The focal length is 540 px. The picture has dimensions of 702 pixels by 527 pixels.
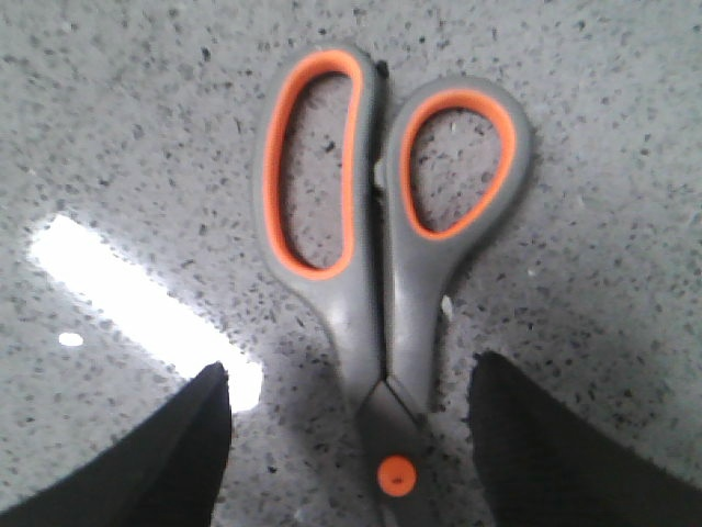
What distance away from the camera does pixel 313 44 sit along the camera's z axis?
0.153 metres

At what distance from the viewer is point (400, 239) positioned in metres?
0.146

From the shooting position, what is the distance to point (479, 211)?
14.6cm

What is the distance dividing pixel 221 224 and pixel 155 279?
0.081 ft

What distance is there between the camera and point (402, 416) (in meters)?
0.144

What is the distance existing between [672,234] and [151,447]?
0.477ft

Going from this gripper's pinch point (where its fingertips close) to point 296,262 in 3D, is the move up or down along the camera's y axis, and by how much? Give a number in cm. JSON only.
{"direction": "up", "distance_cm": 2.9}

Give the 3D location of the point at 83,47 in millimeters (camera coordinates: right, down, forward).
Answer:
(-84, -63, 168)

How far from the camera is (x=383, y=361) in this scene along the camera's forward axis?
0.145m

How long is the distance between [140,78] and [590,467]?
0.158 metres

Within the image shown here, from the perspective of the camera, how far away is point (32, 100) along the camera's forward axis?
6.54 inches

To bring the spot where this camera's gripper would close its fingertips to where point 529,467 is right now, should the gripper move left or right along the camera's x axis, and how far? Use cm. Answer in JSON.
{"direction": "right", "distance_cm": 2.7}

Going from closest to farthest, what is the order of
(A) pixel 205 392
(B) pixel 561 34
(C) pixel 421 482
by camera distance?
(A) pixel 205 392 < (C) pixel 421 482 < (B) pixel 561 34

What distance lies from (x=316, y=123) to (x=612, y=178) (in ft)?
0.290

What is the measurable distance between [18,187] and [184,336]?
6.8 centimetres

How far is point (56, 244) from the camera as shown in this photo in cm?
16.0

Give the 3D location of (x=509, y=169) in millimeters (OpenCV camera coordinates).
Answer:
(42, -23, 147)

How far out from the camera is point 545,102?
161 millimetres

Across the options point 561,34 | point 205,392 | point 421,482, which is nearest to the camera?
point 205,392

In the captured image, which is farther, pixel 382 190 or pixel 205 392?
pixel 382 190

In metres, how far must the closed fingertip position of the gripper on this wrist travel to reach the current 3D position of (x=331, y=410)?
0.037

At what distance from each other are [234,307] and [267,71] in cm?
7.2

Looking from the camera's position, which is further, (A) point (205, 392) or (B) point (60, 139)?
(B) point (60, 139)

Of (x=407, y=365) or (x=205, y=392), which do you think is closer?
(x=205, y=392)

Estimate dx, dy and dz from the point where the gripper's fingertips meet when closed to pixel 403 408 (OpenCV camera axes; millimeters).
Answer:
(12, 10, 27)

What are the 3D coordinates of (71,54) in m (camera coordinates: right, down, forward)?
(-0.088, -0.061, 0.168)

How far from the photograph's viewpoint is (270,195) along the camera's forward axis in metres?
0.150
